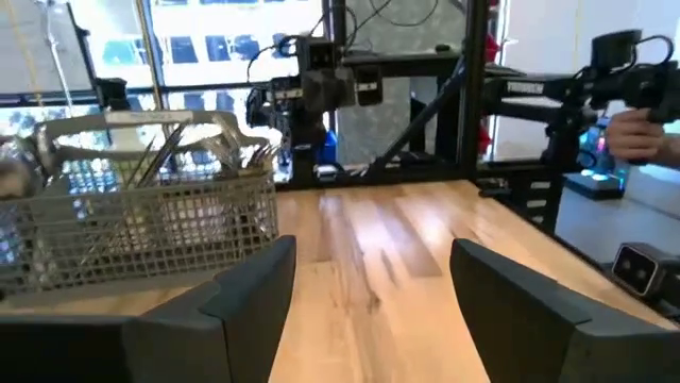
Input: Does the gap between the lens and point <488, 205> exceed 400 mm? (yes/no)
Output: Yes.
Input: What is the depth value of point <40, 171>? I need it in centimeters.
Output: 38.9 cm.
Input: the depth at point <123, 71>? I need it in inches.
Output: 107.2 in.
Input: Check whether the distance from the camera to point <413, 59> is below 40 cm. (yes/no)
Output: No.
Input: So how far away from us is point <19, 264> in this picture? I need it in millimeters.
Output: 386 mm.
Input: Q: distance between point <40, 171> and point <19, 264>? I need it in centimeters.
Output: 10.7 cm.
